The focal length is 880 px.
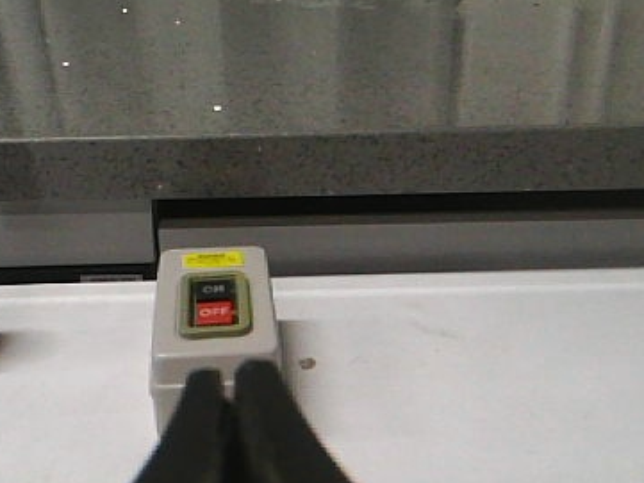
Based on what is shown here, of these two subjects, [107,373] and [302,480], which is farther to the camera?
[107,373]

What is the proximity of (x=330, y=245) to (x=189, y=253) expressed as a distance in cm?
11.5

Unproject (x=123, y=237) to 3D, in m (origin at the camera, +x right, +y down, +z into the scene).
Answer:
(-0.121, -0.002, 0.527)

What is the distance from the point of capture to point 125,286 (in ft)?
1.721

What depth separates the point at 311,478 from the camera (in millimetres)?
85

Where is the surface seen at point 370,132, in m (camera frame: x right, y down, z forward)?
(0.027, -0.061, 0.499)

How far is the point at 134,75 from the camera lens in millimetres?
599

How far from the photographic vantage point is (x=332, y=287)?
530mm

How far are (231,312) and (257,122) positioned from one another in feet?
0.499

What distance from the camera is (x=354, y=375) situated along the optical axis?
1.484 ft

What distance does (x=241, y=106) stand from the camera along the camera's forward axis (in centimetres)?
53.9

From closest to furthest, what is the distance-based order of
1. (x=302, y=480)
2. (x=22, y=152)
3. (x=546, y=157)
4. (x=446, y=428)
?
1. (x=302, y=480)
2. (x=446, y=428)
3. (x=22, y=152)
4. (x=546, y=157)

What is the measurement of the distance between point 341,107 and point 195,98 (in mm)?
95

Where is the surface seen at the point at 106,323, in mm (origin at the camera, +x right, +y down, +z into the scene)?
(-121, 46, 488)

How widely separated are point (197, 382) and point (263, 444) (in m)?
0.019

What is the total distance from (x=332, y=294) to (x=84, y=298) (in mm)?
146

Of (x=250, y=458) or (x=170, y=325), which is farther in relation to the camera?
(x=170, y=325)

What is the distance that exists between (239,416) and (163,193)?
0.413 m

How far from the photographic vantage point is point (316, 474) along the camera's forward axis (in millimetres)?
86

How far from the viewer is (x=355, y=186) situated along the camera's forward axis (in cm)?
51.0

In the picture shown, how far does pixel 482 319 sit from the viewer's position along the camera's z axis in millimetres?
503

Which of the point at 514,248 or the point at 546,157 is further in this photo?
the point at 514,248

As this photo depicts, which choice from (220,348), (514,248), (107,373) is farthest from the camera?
(514,248)
